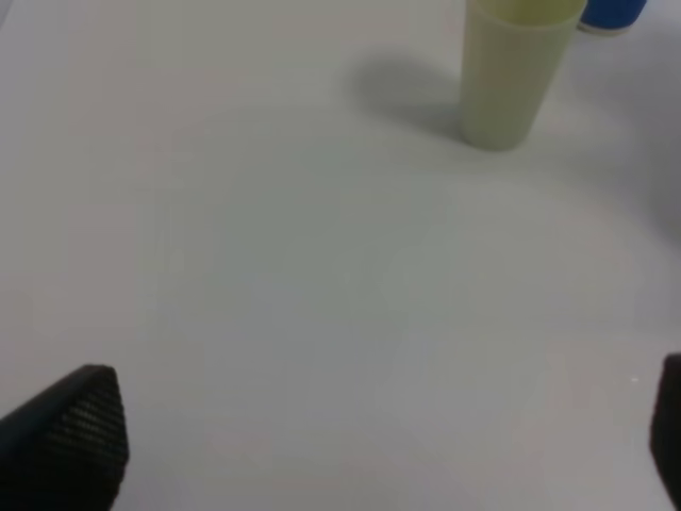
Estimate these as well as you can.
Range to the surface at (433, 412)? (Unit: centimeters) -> Depth: 33.9 centimeters.
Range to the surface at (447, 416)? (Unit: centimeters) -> Depth: 33.7 centimeters.
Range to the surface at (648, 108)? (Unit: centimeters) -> Depth: 48.4 centimeters.
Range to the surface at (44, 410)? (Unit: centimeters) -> Depth: 10.5 centimeters.
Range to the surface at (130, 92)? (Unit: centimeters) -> Depth: 49.2 centimeters.
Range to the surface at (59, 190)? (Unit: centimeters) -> Depth: 43.3 centimeters.
